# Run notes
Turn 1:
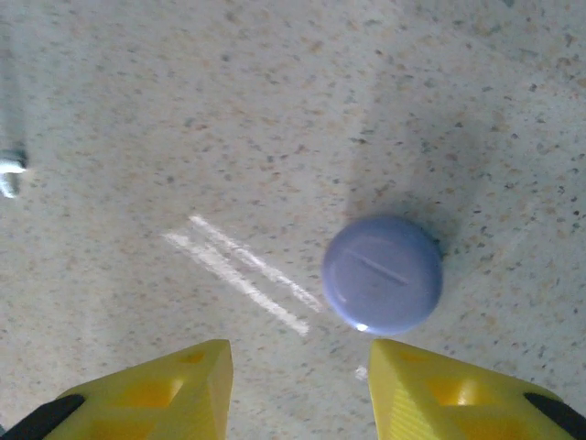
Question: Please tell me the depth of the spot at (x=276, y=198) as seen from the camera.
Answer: It's about 17.1 centimeters away.

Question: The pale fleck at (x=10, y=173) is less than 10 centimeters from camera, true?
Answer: No.

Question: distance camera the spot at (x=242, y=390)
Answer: It's about 20.4 centimeters away.

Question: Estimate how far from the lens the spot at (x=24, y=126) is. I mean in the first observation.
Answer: Close to 22.1 centimeters.

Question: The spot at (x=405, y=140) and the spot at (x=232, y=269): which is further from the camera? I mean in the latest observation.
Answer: That would be the spot at (x=232, y=269).

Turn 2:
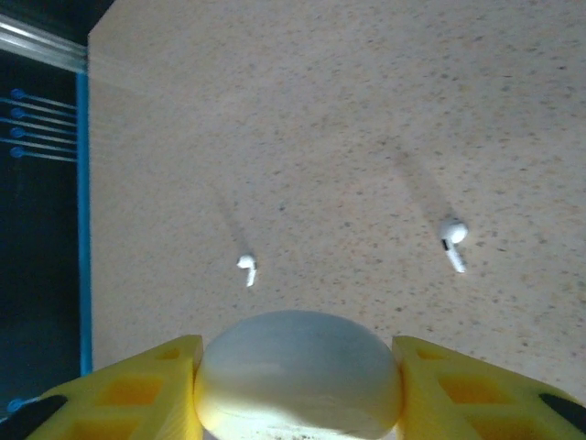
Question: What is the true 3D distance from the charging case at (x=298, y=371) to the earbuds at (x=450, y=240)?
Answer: Straight line: 17.6 centimeters.

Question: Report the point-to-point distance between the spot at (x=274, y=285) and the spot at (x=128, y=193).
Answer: Looks like 32.3 centimeters.

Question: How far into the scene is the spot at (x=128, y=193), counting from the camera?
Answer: I'd estimate 53.4 centimeters.

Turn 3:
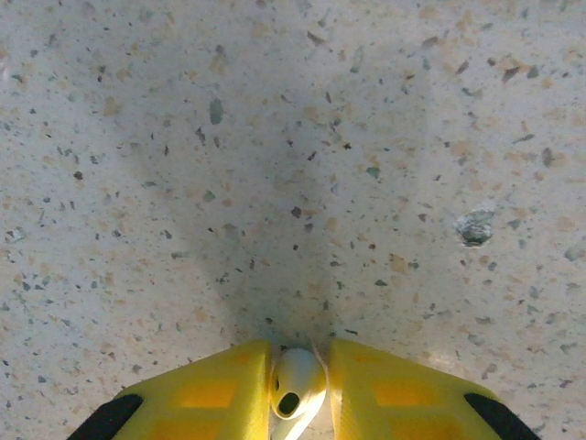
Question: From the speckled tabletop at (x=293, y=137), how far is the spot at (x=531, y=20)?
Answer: approx 5.1 centimeters

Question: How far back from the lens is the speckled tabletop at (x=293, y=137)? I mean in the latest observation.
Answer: About 8.0 centimeters from the camera.

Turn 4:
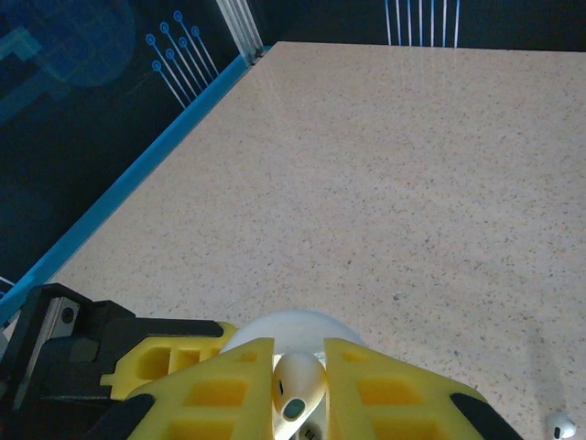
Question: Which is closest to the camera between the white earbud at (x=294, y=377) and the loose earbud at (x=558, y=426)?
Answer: The white earbud is closest.

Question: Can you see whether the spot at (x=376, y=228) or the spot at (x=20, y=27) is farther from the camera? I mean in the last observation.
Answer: I think the spot at (x=20, y=27).

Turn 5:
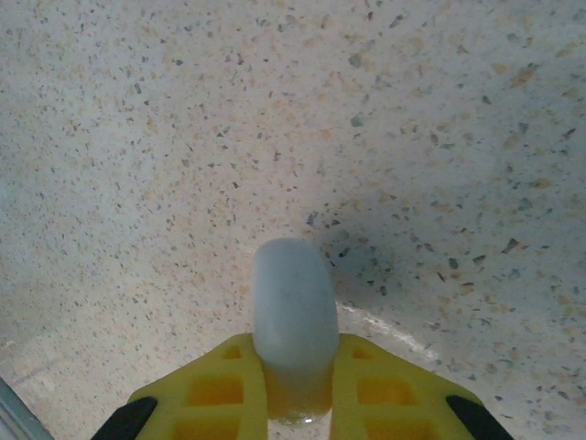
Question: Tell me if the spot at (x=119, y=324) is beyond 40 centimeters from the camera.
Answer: No.

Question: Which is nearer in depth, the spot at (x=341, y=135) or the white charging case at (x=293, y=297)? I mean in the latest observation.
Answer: Looks like the white charging case at (x=293, y=297).

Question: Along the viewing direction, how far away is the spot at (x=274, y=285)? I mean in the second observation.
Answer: 33.2 centimeters or so.

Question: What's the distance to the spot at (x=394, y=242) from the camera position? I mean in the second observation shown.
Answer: Maybe 25.7 centimeters.

